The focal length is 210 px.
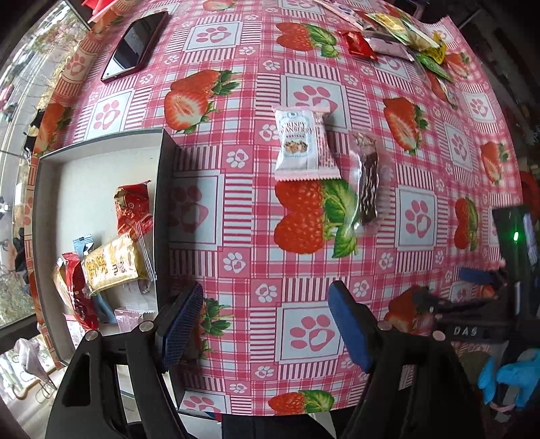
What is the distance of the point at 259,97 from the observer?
0.614 feet

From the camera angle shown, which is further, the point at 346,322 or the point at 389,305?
the point at 389,305

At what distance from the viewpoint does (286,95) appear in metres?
0.19

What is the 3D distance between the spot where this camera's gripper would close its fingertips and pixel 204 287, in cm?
8.4

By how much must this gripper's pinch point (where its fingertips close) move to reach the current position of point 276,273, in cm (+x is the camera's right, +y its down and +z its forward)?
(1.0, 0.5, 6.0)

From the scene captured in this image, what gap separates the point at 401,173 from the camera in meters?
0.20

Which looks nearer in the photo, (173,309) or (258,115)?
(173,309)

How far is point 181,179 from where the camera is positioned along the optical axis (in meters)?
0.18

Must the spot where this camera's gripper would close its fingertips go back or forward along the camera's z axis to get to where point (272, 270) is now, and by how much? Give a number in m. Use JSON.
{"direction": "forward", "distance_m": 0.060}

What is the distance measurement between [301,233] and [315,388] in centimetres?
19.2

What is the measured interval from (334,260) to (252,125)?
0.15m

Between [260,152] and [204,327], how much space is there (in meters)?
0.18

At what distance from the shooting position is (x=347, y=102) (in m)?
0.19

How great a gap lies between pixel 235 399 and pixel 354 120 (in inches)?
13.96

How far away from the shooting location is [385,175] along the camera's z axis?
0.20 meters

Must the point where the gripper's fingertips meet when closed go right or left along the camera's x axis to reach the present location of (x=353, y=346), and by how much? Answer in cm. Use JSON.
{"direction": "right", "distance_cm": 3.6}

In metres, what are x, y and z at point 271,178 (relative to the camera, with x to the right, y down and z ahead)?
(0.005, -0.048, 0.189)

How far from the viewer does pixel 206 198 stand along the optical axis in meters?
0.19

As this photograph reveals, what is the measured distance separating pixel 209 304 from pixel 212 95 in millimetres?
217

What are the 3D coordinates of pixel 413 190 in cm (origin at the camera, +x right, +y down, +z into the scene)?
(17.4, -4.7, 19.9)

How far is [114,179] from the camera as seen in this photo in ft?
0.57

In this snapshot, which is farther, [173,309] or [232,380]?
[232,380]

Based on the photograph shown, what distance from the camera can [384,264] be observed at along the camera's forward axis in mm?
198

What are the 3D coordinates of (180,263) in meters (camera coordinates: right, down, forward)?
(-0.083, 0.032, 0.186)

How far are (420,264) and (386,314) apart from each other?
0.243 feet
